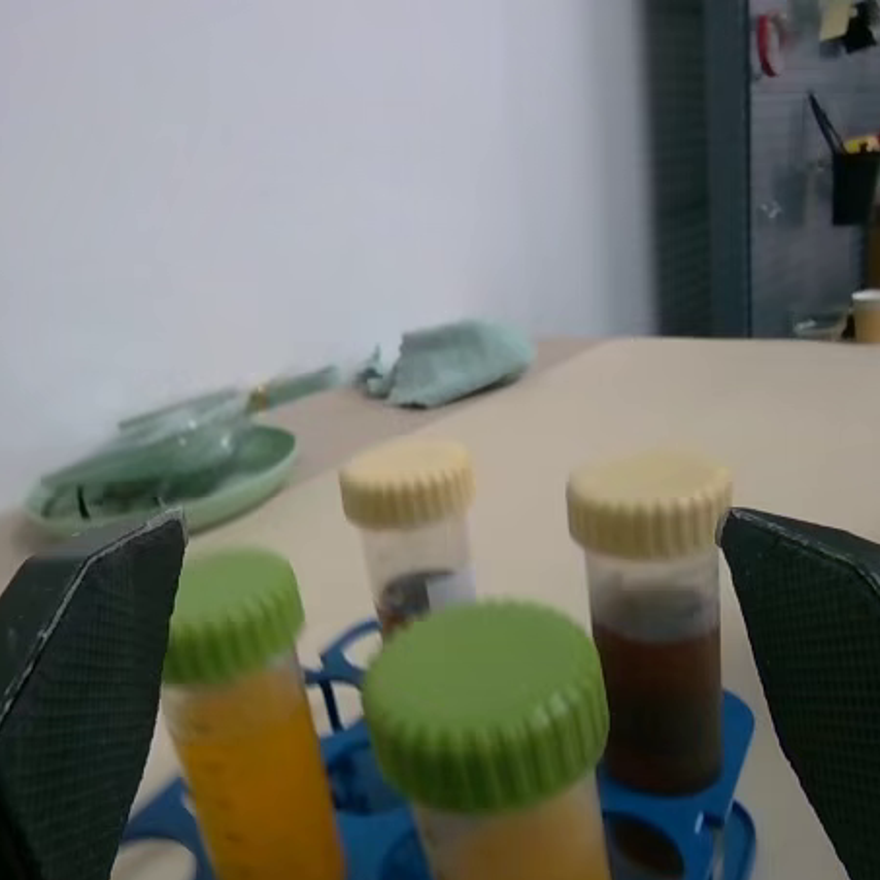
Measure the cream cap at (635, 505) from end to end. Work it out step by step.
True size ≈ 3.1 cm
Edges: (568, 505), (729, 505)
Size in the image = 729 − 568 = 161 px
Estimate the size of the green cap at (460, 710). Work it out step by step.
True size ≈ 3.3 cm
Edges: (369, 727), (602, 685)
Size in the image = √((602 − 369)² + (727 − 685)²) = 237 px
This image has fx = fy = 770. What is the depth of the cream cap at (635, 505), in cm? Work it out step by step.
Depth = focal length × true size ÷ size in the image = 770 × 3.1 ÷ 161 = 14.8 cm
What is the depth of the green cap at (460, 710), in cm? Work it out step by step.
Depth = focal length × true size ÷ size in the image = 770 × 3.3 ÷ 237 = 10.7 cm
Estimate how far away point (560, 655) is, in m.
0.107
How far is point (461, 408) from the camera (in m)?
0.706
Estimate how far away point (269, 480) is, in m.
0.536
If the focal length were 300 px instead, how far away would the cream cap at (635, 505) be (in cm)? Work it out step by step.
Depth = focal length × true size ÷ size in the image = 300 × 3.1 ÷ 161 = 5.8 cm
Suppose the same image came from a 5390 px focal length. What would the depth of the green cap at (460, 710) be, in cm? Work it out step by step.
Depth = focal length × true size ÷ size in the image = 5390 × 3.3 ÷ 237 = 75.1 cm
